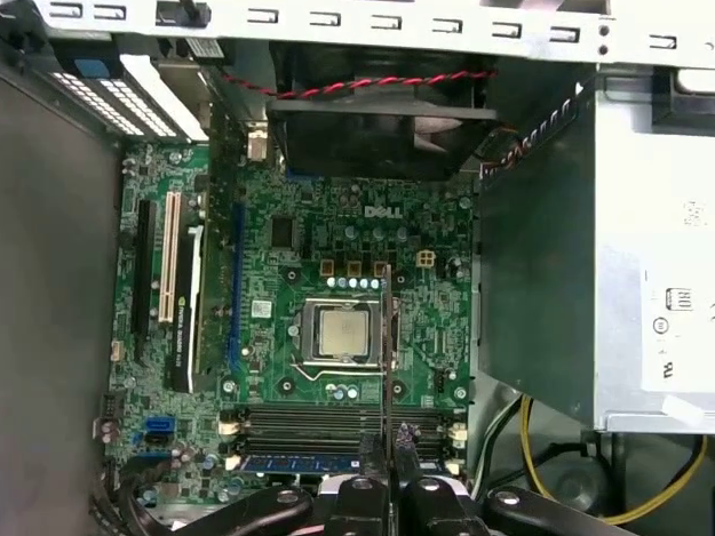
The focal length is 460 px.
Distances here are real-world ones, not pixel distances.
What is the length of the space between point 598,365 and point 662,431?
35 millimetres

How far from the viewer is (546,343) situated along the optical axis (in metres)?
0.216

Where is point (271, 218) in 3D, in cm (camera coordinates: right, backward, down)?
(-5.9, -31.4, -3.4)

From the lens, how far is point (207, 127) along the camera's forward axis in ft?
0.811

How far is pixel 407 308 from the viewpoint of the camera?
0.314 metres

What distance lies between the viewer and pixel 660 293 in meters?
0.175

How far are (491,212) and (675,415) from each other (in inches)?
6.72

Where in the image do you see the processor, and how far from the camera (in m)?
(341, 333), 0.305 m

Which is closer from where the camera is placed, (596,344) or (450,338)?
(596,344)

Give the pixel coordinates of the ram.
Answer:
(388, 338)

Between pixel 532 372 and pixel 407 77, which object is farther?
pixel 532 372

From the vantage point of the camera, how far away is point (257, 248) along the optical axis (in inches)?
12.34

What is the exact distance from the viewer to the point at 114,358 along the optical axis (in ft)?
0.980

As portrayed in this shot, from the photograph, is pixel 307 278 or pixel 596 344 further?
pixel 307 278

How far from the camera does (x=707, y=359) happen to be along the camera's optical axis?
173mm

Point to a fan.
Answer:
(379, 126)

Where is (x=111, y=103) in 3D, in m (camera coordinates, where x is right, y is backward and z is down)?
(-0.138, -0.254, -0.092)

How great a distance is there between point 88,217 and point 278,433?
0.602 feet

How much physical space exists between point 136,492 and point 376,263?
0.672 ft

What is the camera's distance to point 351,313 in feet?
1.004
